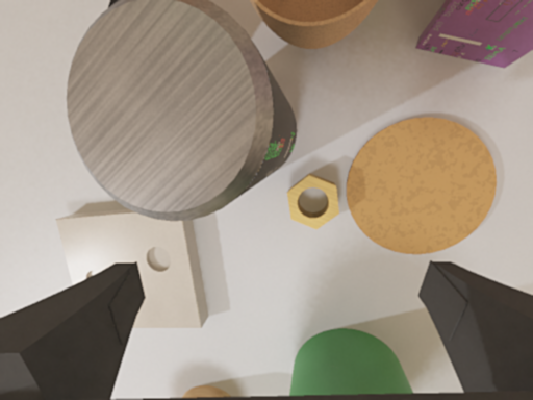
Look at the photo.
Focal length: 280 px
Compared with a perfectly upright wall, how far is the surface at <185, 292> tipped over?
90°
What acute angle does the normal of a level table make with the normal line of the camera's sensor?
15°
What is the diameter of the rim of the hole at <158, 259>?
0.8 in
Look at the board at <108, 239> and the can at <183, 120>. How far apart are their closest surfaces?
1.6 in
